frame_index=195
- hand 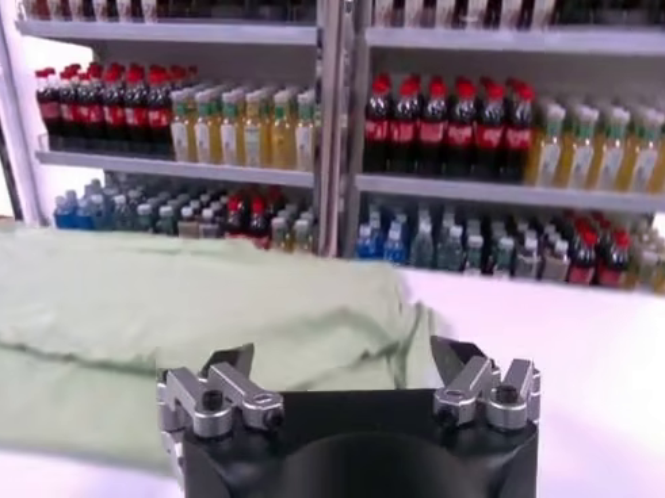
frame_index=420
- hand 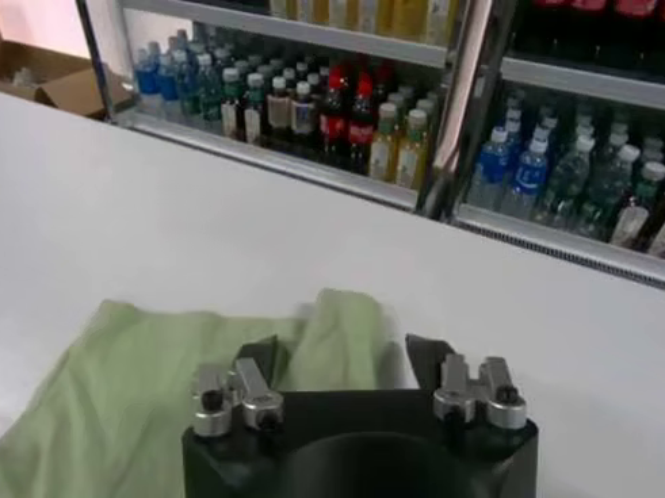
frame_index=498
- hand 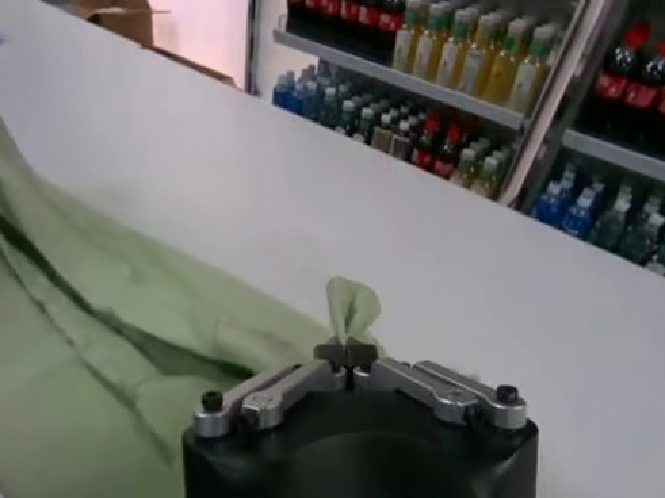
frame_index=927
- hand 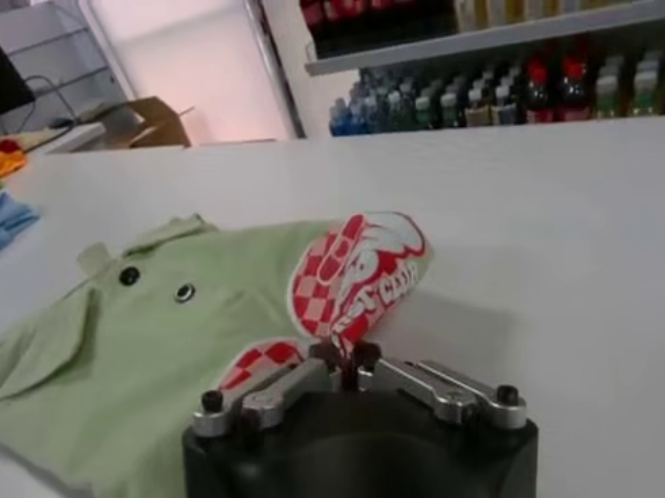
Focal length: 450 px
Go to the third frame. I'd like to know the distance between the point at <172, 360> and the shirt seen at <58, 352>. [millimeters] Taking depth into account, the point at <172, 360> and the shirt seen at <58, 352> are 79 mm apart.
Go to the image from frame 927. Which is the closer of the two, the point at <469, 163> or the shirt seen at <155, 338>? Of the two, the point at <469, 163> and the shirt seen at <155, 338>, the one nearest the camera is the shirt seen at <155, 338>.
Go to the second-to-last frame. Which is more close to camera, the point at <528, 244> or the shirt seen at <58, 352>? Looking at the point at <528, 244> and the shirt seen at <58, 352>, what sits nearer the lens is the shirt seen at <58, 352>.
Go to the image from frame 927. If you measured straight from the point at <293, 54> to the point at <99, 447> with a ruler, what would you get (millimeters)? From the point at <293, 54> to the point at <99, 447> it is 2091 mm.
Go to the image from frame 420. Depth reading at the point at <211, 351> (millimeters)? The point at <211, 351> lies at roughly 222 mm from the camera.
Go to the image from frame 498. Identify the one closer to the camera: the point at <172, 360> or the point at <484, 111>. Between the point at <172, 360> and the point at <484, 111>, the one that comes first in depth is the point at <172, 360>.
